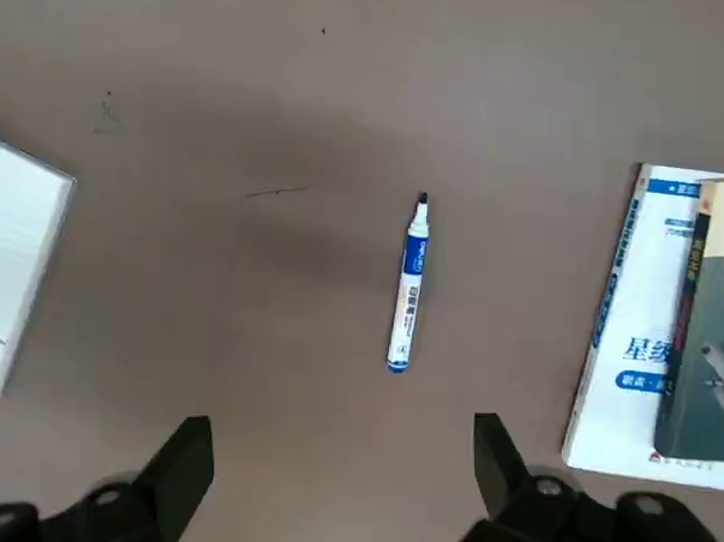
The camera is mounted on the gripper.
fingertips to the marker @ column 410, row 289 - 1.4 inches right, 0.4 inches up, 7.2 inches forward
